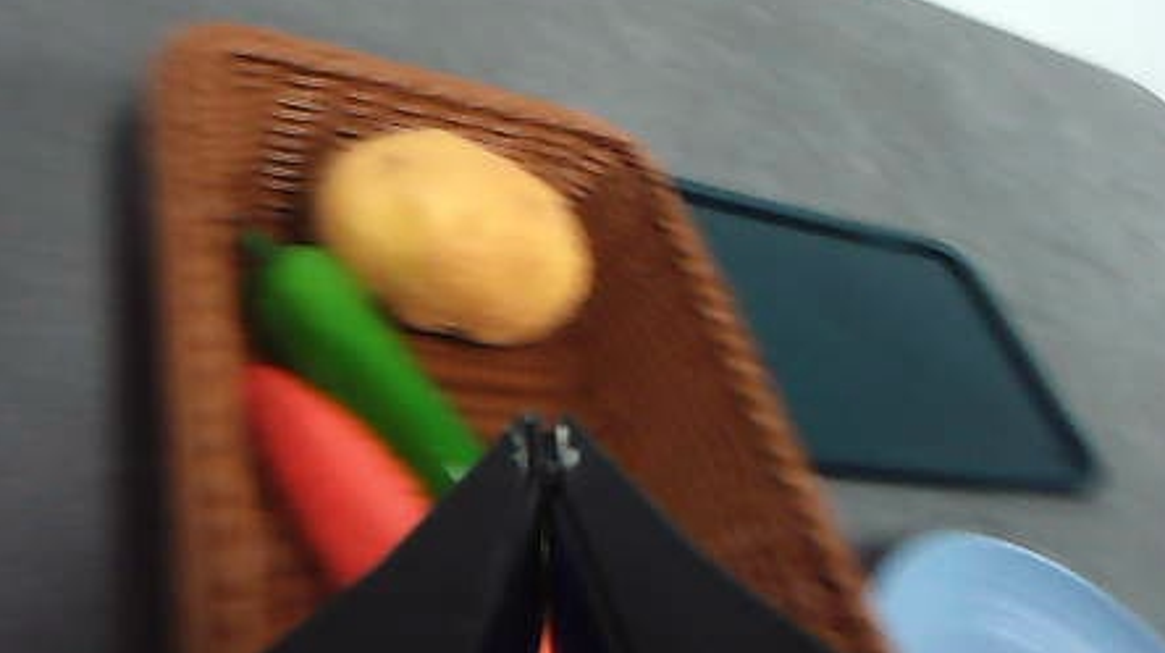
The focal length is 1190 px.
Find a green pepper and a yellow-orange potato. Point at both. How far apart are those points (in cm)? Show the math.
Green pepper: at (358, 347), depth ≈ 34.3 cm
Yellow-orange potato: at (452, 237), depth ≈ 36.5 cm
Gap across the image ≈ 4.0 cm
Depth gap = 36.5 - 34.3 = 2.2 cm
Total distance = sqrt(gap across the image^2 + depth gap^2) = sqrt(4.0^2 + 2.2^2) = 4.6 cm
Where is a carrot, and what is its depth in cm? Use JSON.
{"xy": [331, 475], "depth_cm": 31.3}
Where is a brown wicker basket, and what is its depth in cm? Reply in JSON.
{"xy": [198, 373], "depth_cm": 27.8}
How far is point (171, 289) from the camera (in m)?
0.297
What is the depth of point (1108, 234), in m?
0.819
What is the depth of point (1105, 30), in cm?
105.0
